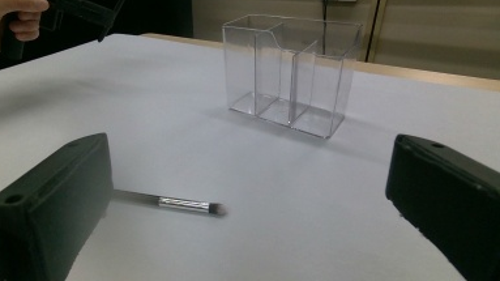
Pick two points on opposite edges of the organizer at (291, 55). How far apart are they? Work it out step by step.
Real span ≈ 11.5 cm
Opposite edges: (283, 124), (293, 19)
Apparent span = √((293 − 283)² + (124 − 19)²) = 105 px
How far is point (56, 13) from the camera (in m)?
0.36
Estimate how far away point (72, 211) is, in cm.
6.8
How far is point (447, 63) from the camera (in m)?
1.26
